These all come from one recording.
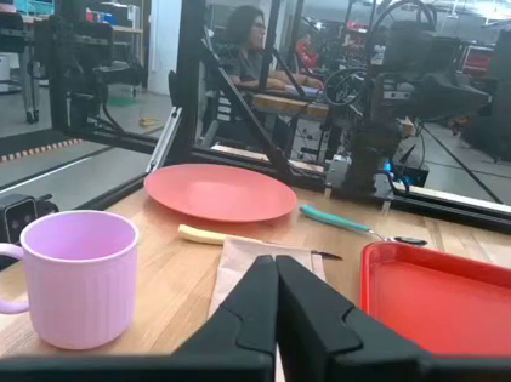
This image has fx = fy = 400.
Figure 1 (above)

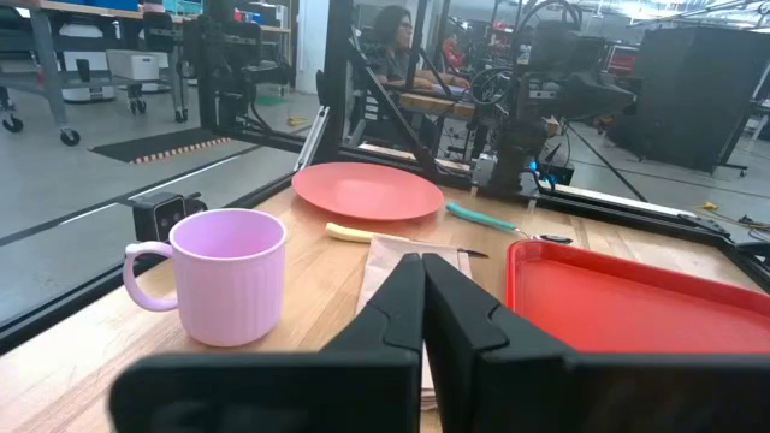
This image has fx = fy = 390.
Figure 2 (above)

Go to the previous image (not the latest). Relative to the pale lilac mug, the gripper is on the right.
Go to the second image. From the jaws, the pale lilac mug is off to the left as seen in the photo.
